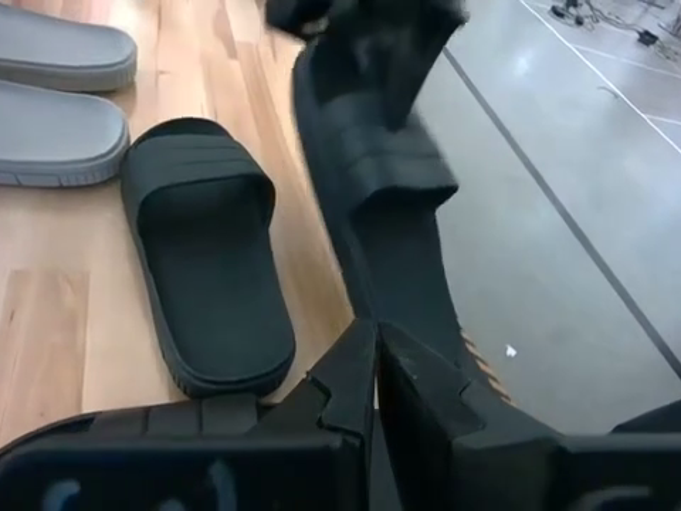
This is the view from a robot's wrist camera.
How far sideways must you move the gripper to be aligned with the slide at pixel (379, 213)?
1.7 cm to the right
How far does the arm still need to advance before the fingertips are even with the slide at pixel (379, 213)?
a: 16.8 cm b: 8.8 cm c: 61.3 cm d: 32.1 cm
a
